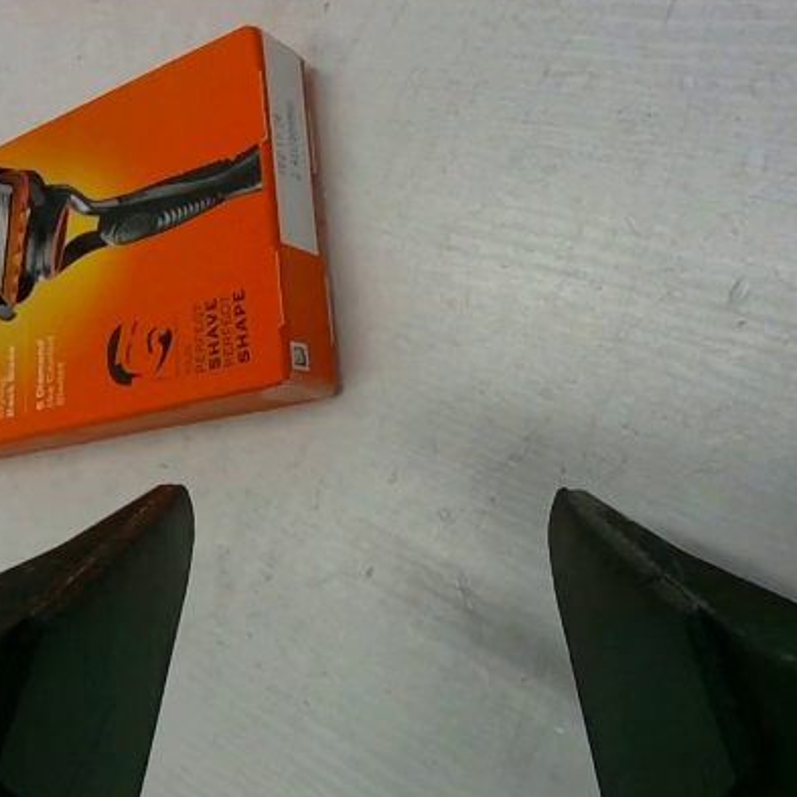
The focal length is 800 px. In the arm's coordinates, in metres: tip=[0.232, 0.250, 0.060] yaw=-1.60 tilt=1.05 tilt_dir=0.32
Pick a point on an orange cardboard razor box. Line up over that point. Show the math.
Orange cardboard razor box: at (116, 274)
Where the gripper would land: (477, 485)
Gap right in the image: about -0.101 m
Gap up in the image: about 0.060 m
Image right, in the arm's axes = (cos(yaw), sin(yaw)) = (cos(-1.60), sin(-1.60)) = (-0.029, -1.000)
Image up, in the arm's axes = (-sin(yaw), cos(yaw)) = (1.000, -0.029)
Move = gap right * image right + gap up * image up = -0.101 * (-0.029, -1.000) + 0.060 * (1.000, -0.029) = (0.063, 0.099) m
Target = tip + move = (0.232, 0.250) + (0.063, 0.099) = (0.295, 0.349) m
Distance to move = sqrt(0.063^2 + 0.099^2) = 0.117 m
Lined up before the move (within 0.02 m)? 0.117 >= 0.02, so no
